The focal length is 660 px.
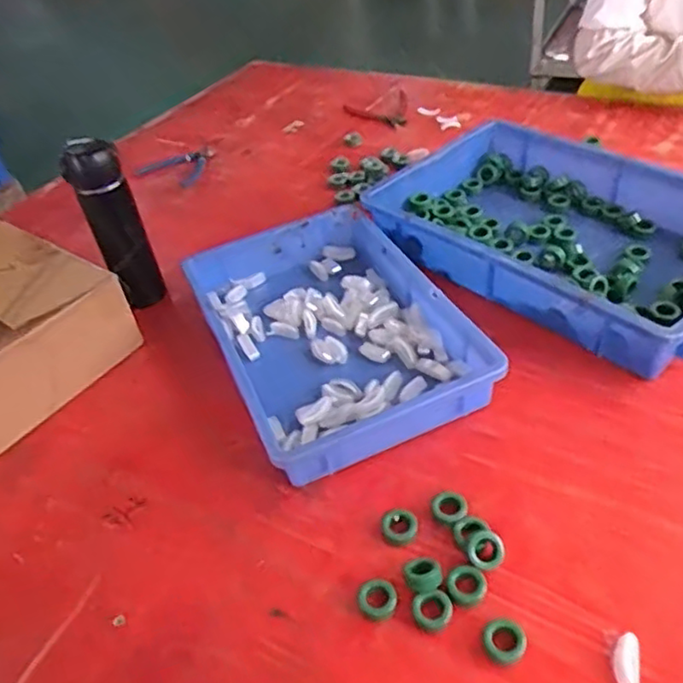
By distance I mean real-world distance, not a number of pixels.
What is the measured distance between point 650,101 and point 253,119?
2.349 ft

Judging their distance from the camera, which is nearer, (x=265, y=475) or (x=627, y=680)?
(x=627, y=680)

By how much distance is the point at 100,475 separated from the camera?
2.194 feet

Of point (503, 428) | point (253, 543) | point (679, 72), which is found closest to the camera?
point (253, 543)

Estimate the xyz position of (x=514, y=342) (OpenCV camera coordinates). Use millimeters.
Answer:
(196, 1, 742)

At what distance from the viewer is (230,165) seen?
113.0cm

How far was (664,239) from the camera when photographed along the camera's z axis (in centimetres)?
81.5

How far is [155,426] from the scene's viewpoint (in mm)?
718

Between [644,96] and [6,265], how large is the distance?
1026 mm

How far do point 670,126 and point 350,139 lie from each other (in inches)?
20.21

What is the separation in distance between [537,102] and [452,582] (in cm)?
91.6

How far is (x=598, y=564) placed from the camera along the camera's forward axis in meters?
0.529

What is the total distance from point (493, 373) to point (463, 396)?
0.121 ft

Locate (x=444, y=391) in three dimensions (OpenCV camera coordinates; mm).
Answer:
(95, 46, 606)

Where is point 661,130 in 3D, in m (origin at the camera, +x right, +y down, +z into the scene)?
(0.505, -0.334, 1.037)

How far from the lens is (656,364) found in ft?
2.138

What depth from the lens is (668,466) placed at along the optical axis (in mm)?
594

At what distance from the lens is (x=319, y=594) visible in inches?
21.05

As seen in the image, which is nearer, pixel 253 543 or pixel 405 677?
pixel 405 677

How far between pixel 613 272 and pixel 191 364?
0.506m

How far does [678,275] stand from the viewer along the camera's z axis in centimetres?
77.9

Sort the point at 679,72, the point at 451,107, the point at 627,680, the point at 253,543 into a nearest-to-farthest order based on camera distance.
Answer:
the point at 627,680
the point at 253,543
the point at 679,72
the point at 451,107

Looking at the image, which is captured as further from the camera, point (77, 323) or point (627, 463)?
point (77, 323)
